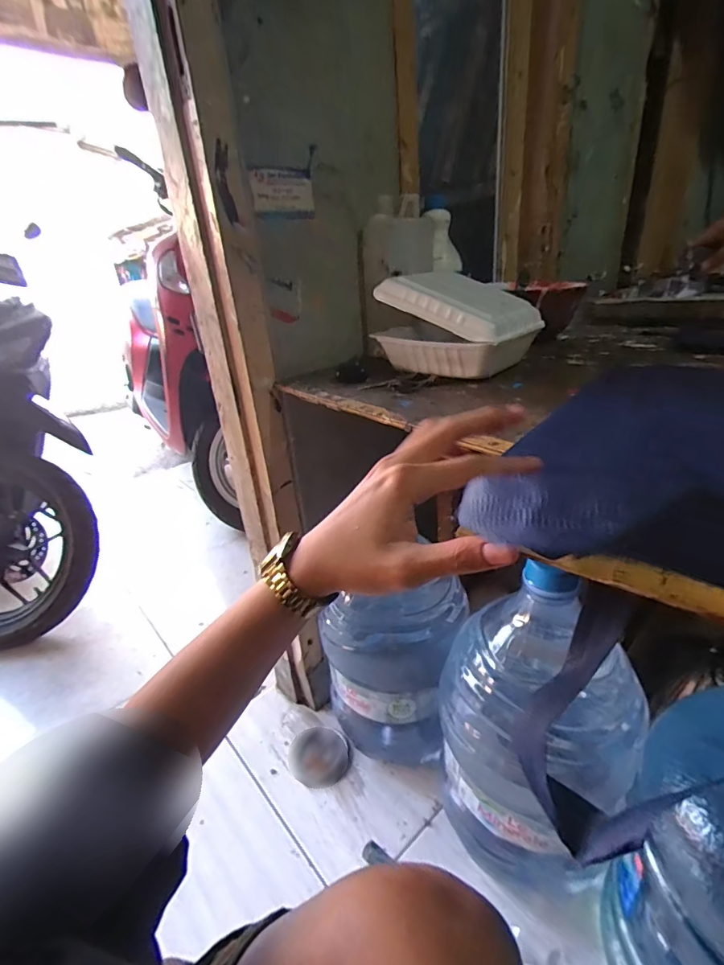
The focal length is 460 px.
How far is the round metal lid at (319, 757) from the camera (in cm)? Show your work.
Endpoints: (288, 757), (351, 757)
Physical size ≈ 11.2 cm
Size in the image = 351 − 288 = 63 px
Depth = focal length × physical size ÷ size in the image = 460 × 11.2 ÷ 63 = 81.8 cm
